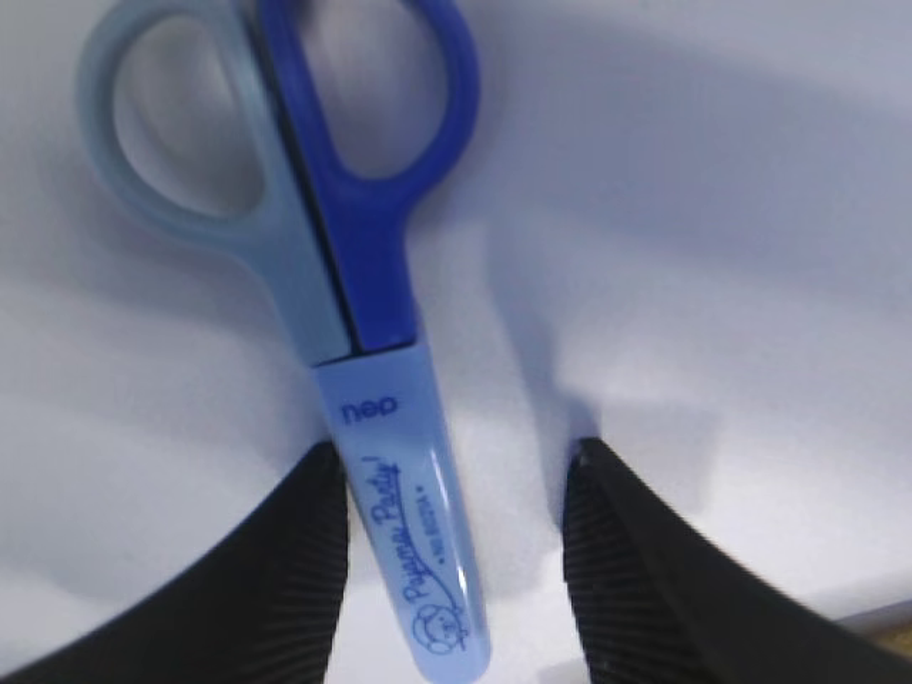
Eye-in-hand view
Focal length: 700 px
Relative to where the gripper currently aims, the blue scissors at (328, 257) lies 17 mm left and 41 mm up.
Measured from the camera, the blue scissors at (328, 257) is 95 mm away.
